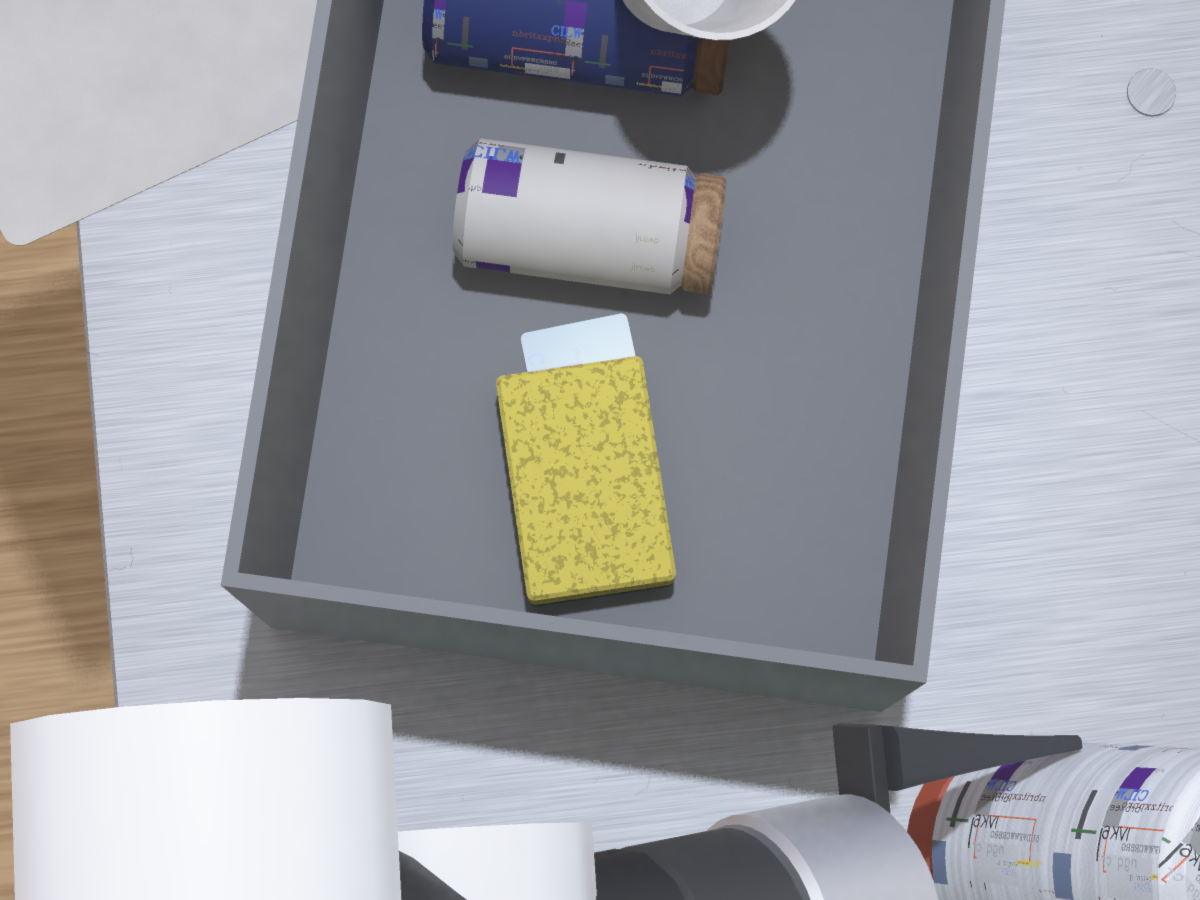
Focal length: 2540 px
How far back from the lens is the sponge near [585, 481], in feet? Return JSON.
Answer: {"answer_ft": 4.0}
Tell me the distance between the sponge near [585, 481] and the jar near [587, 217]. In feet, please. Return JSON.
Answer: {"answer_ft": 0.4}
Work out how far the coin near [1151, 92] is from the camera's viewpoint. In feet, please. Return JSON.
Answer: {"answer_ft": 4.2}
How far are the point at [87, 797] and the coin near [1151, 92] from each other, in feet? Return JSON.
Answer: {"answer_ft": 2.8}
Between the point at [814, 725] and the point at [87, 797], which is nearer the lens? Return JSON.
Answer: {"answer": "point at [87, 797]"}
